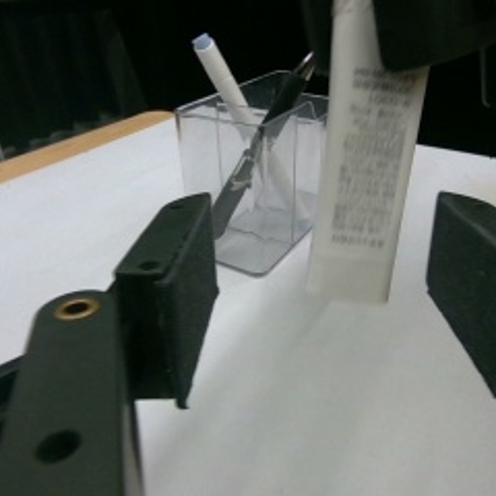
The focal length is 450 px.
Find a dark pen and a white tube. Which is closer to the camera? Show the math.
Dark pen: pixel (292, 87), depth ≈ 25.8 cm
White tube: pixel (375, 104), depth ≈ 10.2 cm
Compare the depths: 10.2 < 25.8
Closer to the camera: white tube
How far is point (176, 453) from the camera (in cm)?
19.0
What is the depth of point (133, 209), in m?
0.373
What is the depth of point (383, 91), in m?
0.101
